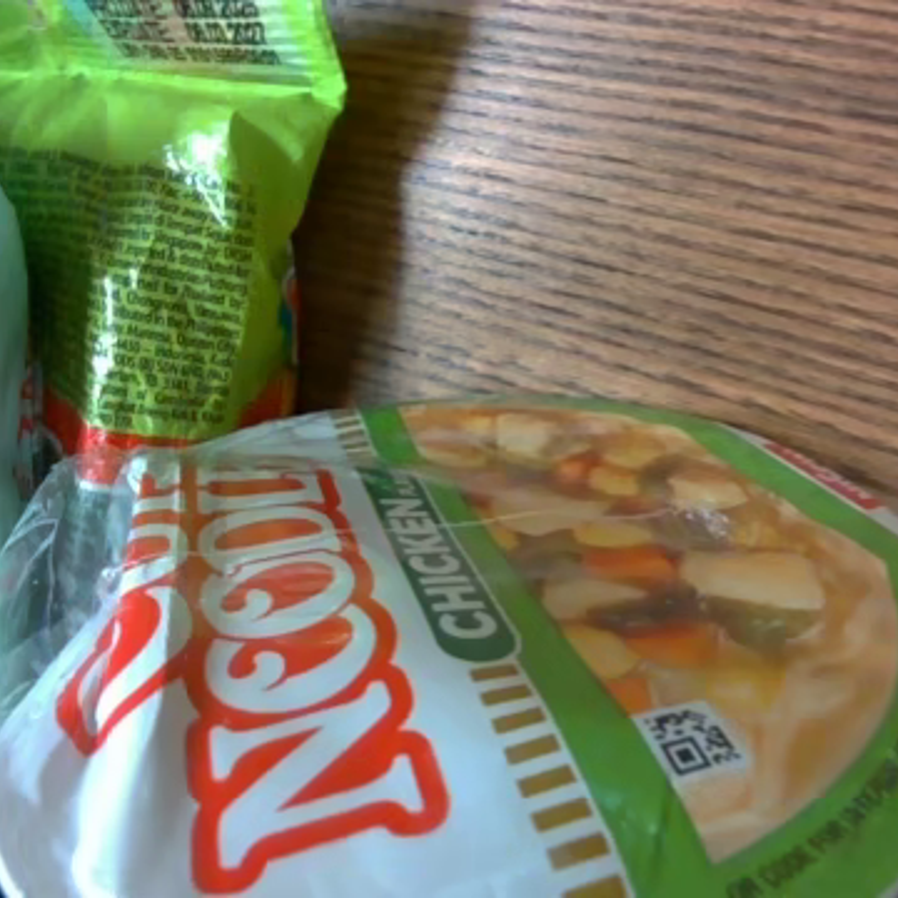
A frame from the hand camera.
in-plane offset from the gripper axis to the green snack bag at (148,111)	5.1 cm to the left, then 6.7 cm up
fingertip plane to the green snack bag at (148,111)	5.4 cm
